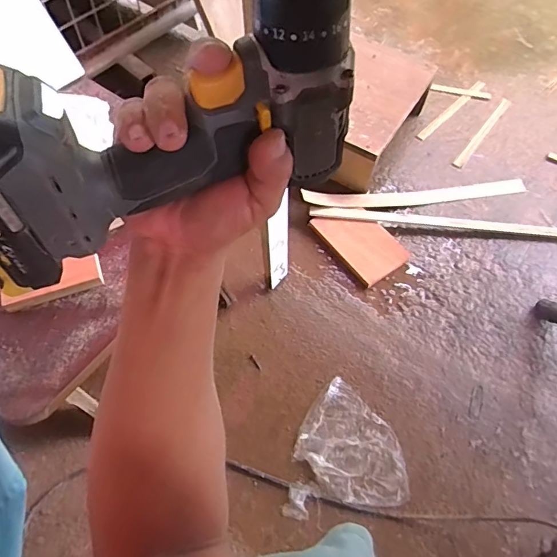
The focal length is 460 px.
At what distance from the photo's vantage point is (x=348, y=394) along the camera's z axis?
2.751 feet

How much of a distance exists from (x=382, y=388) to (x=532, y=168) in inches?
27.43

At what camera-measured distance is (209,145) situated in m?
0.250

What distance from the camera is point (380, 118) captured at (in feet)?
3.270

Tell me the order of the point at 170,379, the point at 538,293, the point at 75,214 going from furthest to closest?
the point at 538,293, the point at 170,379, the point at 75,214

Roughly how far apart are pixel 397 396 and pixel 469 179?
595mm

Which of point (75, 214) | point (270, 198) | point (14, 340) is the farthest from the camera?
point (14, 340)

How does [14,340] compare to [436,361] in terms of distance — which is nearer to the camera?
[14,340]

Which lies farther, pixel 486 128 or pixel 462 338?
pixel 486 128

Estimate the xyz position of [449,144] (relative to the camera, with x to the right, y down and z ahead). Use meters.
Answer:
(0.441, -0.346, 1.173)

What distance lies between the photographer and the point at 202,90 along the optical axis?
0.234m

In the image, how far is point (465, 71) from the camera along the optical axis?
1.323 m

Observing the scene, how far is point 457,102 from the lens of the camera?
1.252 meters

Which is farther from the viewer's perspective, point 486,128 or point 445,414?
point 486,128

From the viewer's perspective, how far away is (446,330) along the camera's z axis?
914mm

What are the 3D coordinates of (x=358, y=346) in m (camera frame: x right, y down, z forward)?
(0.155, 0.132, 0.887)

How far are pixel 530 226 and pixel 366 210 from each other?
1.231 ft

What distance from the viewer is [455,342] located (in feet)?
2.953

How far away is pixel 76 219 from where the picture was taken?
0.232m

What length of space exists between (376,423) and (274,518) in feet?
0.778

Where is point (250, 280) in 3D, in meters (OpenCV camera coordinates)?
(-0.059, 0.004, 0.976)

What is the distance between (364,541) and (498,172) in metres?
1.007

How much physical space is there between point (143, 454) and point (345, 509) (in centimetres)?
57.5
